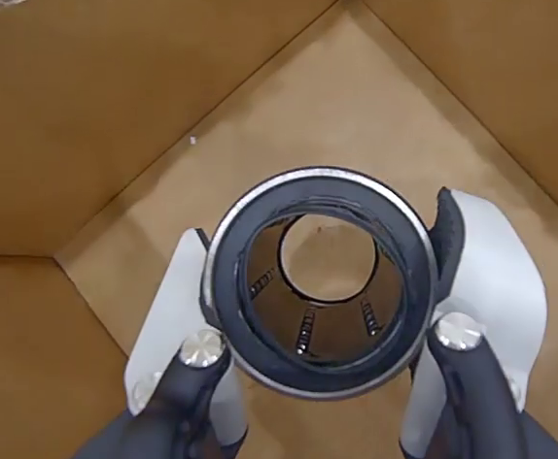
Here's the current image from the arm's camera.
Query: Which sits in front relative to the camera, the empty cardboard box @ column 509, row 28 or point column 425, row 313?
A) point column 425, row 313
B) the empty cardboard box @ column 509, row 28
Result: A)
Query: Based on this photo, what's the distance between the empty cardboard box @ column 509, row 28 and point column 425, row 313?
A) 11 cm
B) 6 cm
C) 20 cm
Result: A)
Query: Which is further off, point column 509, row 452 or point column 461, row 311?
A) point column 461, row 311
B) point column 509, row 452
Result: A)
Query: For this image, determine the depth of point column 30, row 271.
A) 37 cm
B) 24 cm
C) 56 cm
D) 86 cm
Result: B)
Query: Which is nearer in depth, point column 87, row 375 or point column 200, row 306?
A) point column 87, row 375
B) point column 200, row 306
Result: B)
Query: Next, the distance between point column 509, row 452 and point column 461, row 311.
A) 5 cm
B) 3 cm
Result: B)
